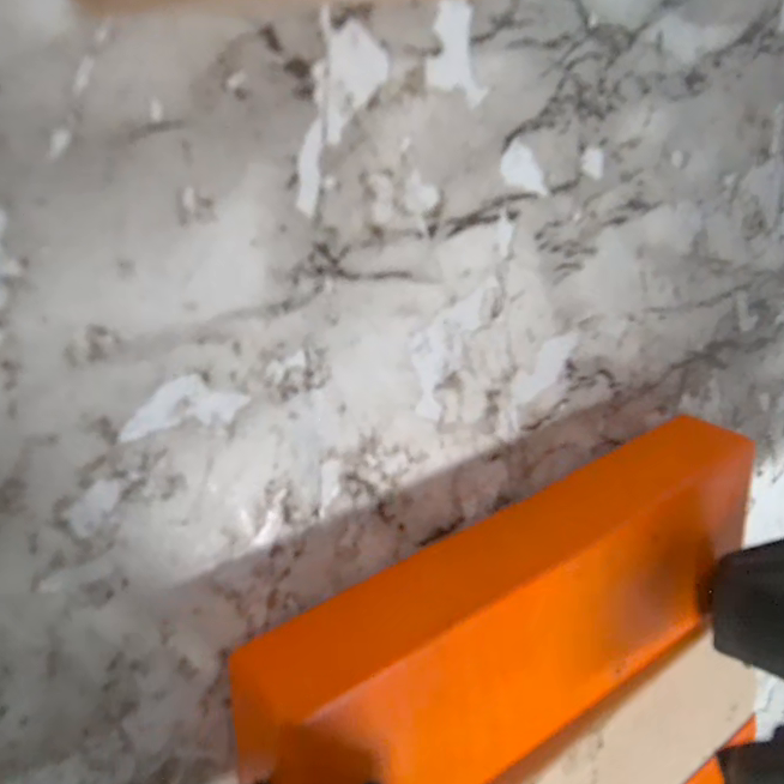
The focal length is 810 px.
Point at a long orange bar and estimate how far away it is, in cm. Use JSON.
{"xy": [432, 670], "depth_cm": 9.7}
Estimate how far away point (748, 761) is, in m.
0.11
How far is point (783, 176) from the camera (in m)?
0.14
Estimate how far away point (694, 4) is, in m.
0.12
